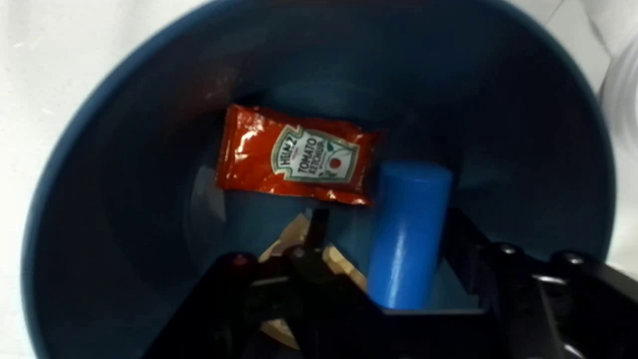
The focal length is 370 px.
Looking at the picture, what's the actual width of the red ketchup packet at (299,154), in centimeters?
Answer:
about 3.3 centimeters
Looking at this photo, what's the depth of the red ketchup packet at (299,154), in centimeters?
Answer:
about 14.3 centimeters
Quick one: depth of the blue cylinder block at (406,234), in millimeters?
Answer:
about 149 millimeters
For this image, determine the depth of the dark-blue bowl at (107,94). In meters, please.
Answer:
about 0.075 meters
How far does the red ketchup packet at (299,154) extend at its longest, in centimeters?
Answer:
about 6.0 centimeters
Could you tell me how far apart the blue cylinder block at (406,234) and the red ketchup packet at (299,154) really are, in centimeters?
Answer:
about 5.4 centimeters
